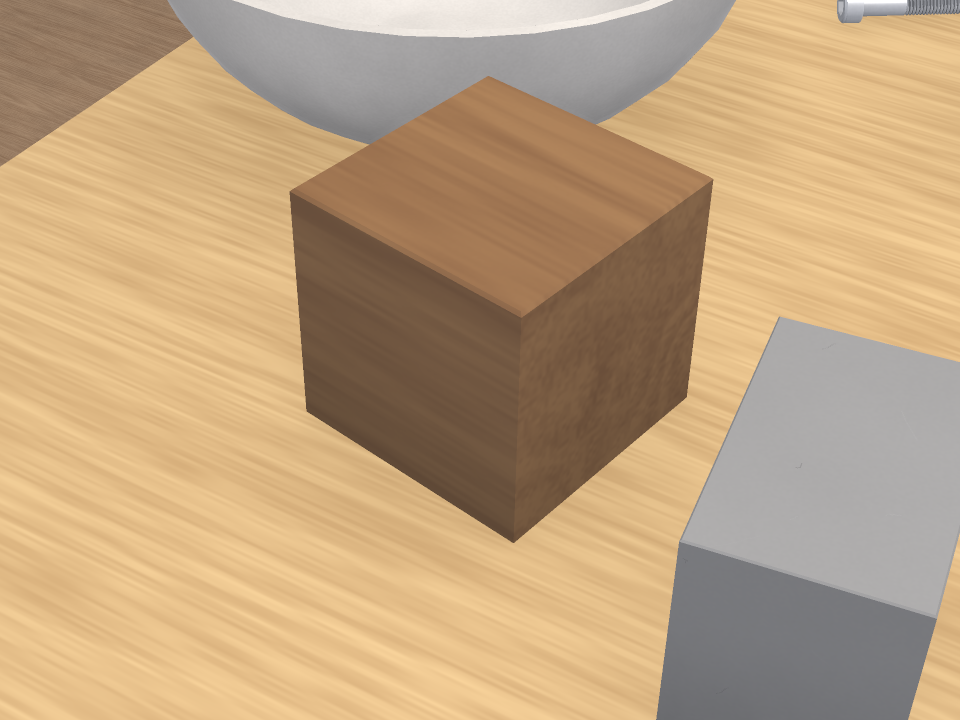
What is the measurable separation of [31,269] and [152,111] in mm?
69

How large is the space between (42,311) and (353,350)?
0.282ft

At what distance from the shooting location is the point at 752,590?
234 millimetres

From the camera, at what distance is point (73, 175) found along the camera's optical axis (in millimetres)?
395

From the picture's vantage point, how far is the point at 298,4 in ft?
1.448

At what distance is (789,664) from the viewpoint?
0.240 meters

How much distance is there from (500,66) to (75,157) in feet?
0.389

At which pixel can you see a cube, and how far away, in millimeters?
(499, 298), 271 millimeters

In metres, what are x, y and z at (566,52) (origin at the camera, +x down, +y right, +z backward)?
(-0.065, 0.018, -0.345)

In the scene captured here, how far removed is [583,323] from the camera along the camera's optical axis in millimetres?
286

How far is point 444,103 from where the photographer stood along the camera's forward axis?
0.318 metres

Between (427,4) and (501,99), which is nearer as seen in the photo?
(501,99)

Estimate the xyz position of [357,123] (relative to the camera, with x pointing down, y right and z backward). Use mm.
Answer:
(-53, -27, -367)

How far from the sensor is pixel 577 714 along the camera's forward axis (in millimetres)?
274

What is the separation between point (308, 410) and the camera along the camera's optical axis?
12.97 inches

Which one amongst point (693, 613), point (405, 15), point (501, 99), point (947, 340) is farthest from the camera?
point (405, 15)

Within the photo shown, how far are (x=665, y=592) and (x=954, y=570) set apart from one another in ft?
0.176

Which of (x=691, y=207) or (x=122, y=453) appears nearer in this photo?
(x=691, y=207)
